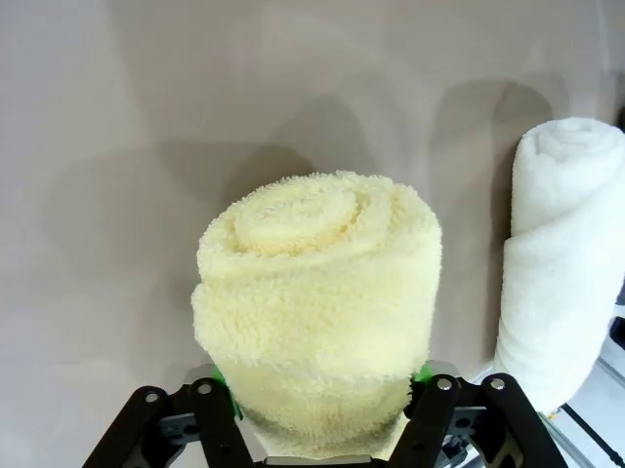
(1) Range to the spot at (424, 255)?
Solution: It's roughly 92 millimetres from the lens.
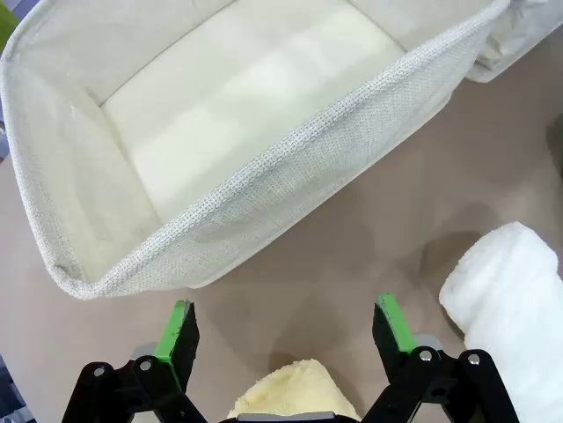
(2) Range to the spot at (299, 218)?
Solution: It's roughly 233 millimetres from the lens.
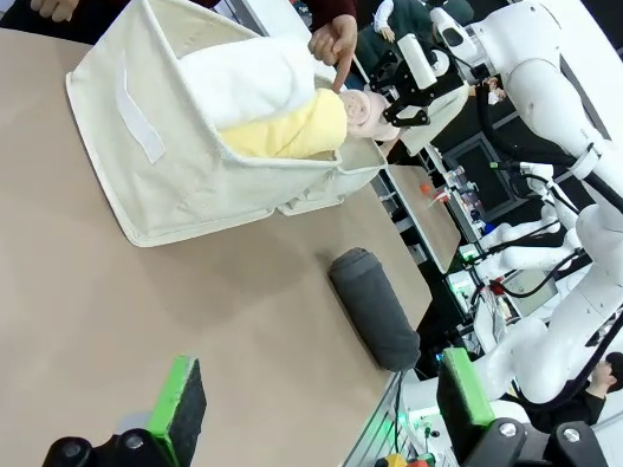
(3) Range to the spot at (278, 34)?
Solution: It's roughly 1251 millimetres from the lens.
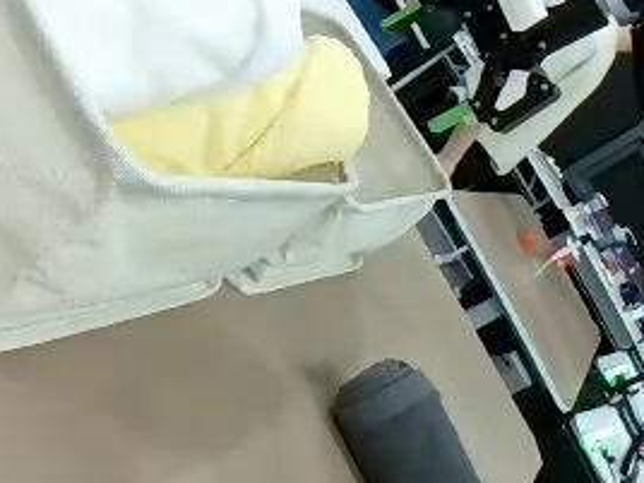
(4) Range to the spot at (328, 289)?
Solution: It's roughly 798 millimetres from the lens.
